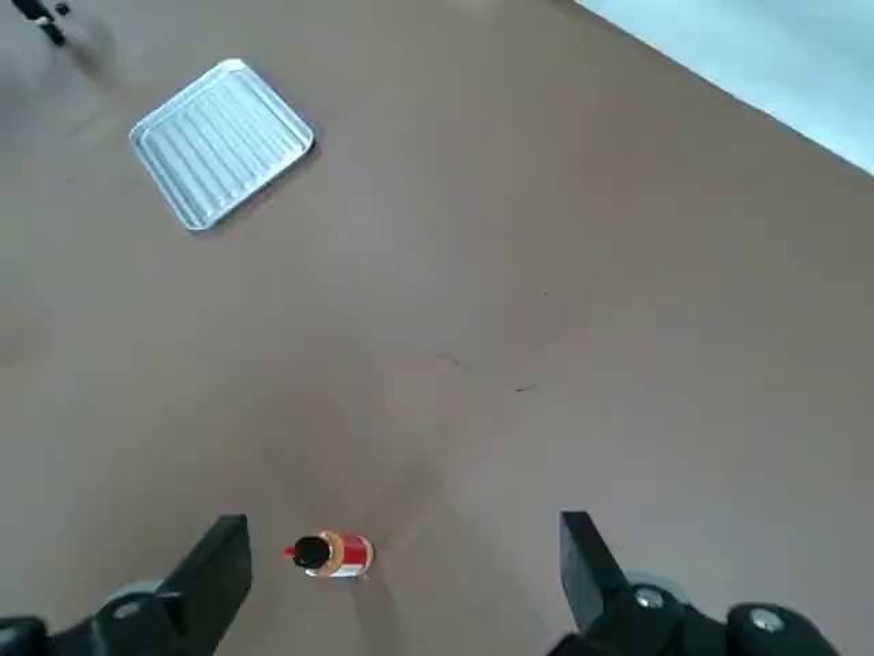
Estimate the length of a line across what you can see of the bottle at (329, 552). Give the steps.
True size ~ 3.3 cm
Edges: (329, 530), (329, 577)
Size in pixels = 577 - 530 = 47 px
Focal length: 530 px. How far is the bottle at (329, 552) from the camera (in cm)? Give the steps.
Distance from the camera = focal length * true size / size in pixels = 530 * 3.3 / 47 = 37.2 cm
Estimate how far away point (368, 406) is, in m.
0.519
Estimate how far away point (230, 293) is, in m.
0.614
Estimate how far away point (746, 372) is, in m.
0.450
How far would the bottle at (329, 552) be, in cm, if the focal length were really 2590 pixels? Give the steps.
Distance from the camera = focal length * true size / size in pixels = 2590 * 3.3 / 47 = 181.9 cm
